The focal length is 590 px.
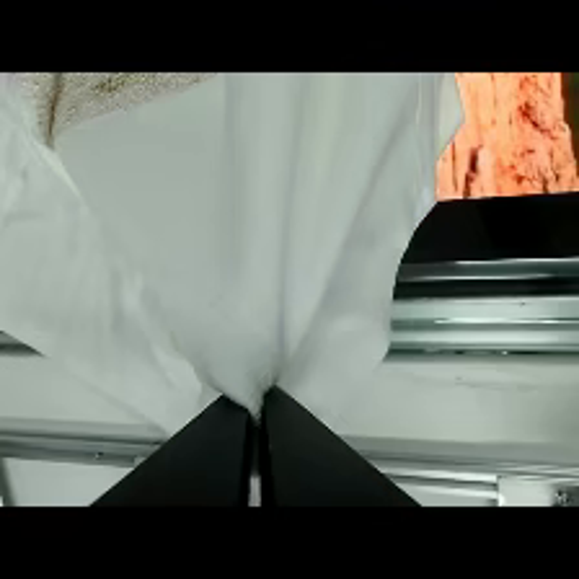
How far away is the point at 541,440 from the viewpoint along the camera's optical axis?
0.40 meters

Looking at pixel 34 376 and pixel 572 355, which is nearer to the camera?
pixel 572 355

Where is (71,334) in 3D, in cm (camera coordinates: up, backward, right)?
(-1.2, -50.2, -15.2)

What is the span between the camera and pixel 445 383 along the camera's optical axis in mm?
415

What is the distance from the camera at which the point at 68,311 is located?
494 mm

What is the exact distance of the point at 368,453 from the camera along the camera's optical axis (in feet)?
1.48

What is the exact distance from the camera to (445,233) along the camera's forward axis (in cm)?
38.6

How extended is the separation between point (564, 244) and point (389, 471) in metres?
0.20

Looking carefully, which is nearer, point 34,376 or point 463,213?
point 463,213

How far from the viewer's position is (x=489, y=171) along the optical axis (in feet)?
1.19

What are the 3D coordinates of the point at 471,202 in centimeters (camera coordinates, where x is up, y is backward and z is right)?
(7.4, -37.5, 13.9)

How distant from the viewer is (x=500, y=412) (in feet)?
1.34

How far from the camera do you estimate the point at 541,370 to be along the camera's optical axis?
0.39m

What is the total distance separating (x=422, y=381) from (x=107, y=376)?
25.8 centimetres

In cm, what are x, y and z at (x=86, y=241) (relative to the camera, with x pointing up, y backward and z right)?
(6.2, -46.5, -12.9)

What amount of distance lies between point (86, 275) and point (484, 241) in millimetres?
298

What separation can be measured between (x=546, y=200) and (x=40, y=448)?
468 millimetres

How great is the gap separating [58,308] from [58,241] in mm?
59

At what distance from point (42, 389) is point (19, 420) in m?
0.05

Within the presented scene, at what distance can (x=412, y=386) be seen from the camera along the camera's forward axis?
0.42 m
